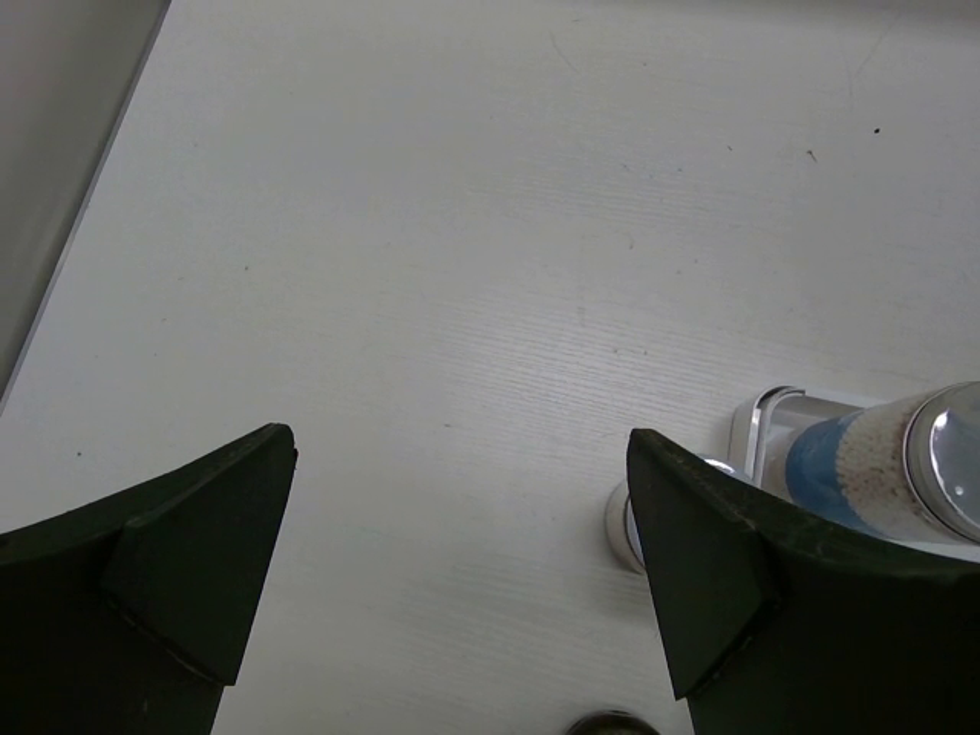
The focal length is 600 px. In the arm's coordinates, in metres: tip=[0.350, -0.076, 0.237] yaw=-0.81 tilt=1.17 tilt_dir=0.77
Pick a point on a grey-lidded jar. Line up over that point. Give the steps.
Grey-lidded jar: at (890, 470)
Spot straight below the gripper: (484, 506)
Offset right in the picture ≈ 0.156 m
Offset up in the picture ≈ 0.002 m
Picture right, in the arm's axes = (cos(yaw), sin(yaw)) = (cos(-0.81), sin(-0.81)) = (0.689, -0.724)
Picture up, in the arm's axes = (-sin(yaw), cos(yaw)) = (0.724, 0.689)
Move = offset right × picture right + offset up × picture up = 0.156 × (0.689, -0.724) + 0.002 × (0.724, 0.689) = (0.109, -0.112) m
New position = tip + move = (0.350, -0.076) + (0.109, -0.112) = (0.459, -0.188) m
Length of the move = √(0.109² + (-0.112)²) = 0.156 m
Lined up before the move (within 0.02 m)? 0.156 ≥ 0.02, so no
